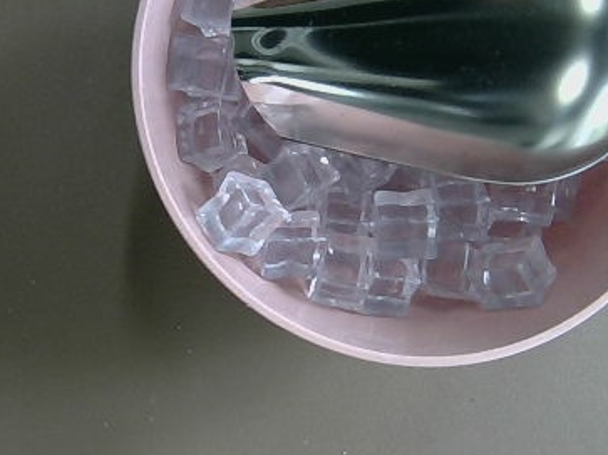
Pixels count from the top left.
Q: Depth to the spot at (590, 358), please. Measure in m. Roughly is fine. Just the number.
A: 0.36
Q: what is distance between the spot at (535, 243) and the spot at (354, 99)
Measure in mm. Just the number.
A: 89
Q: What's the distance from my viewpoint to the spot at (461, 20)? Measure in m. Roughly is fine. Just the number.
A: 0.26
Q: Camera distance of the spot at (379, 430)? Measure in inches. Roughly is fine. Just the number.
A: 14
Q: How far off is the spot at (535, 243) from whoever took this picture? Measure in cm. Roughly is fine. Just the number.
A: 30
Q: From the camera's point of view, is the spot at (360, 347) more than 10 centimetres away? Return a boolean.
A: True
